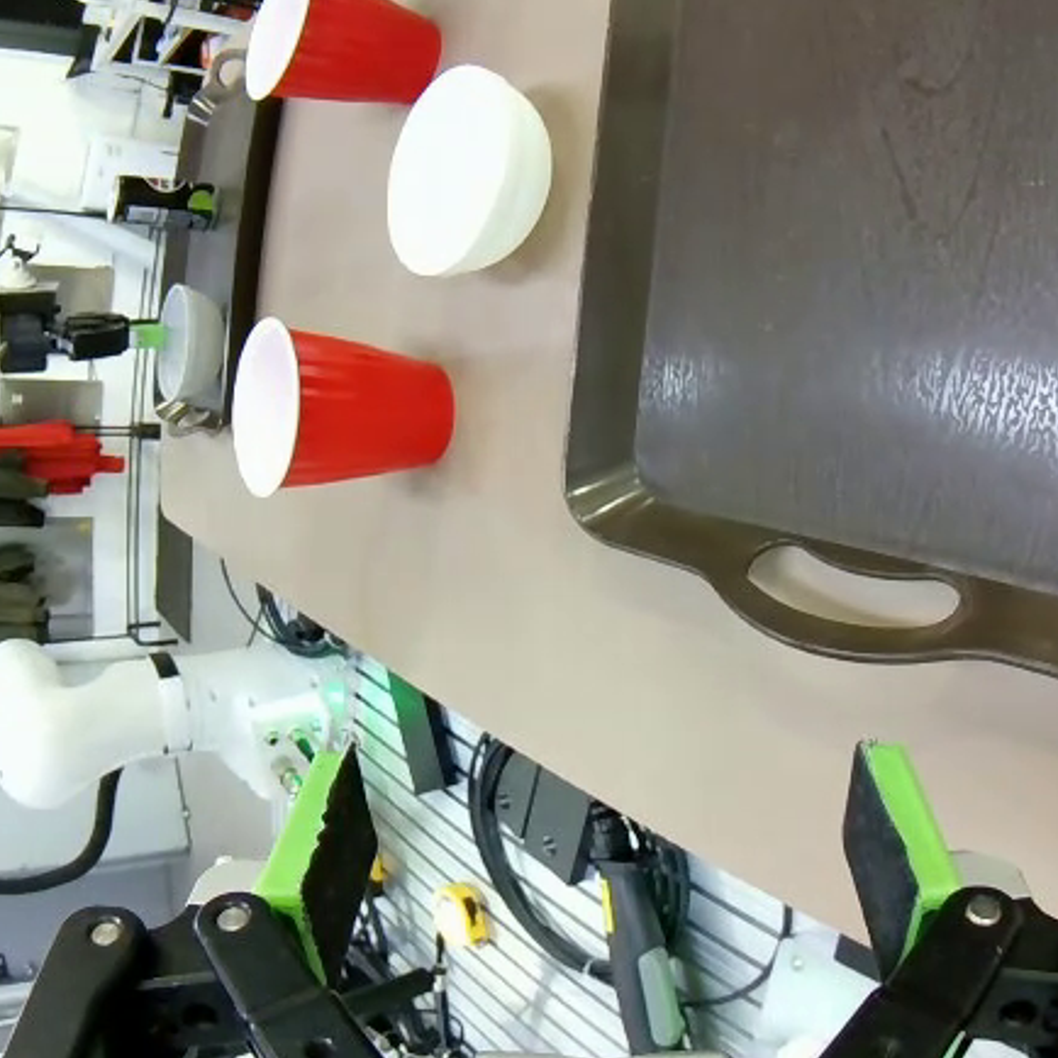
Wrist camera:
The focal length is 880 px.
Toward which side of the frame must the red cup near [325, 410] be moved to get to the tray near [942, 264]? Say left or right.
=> Right
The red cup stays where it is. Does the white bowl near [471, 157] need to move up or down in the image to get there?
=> Down
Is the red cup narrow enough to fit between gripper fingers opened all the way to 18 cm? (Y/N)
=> Y
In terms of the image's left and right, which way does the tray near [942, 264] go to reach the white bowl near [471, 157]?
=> Left
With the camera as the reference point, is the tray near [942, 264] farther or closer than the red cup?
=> Closer
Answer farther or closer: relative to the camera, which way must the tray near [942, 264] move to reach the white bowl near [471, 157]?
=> Farther
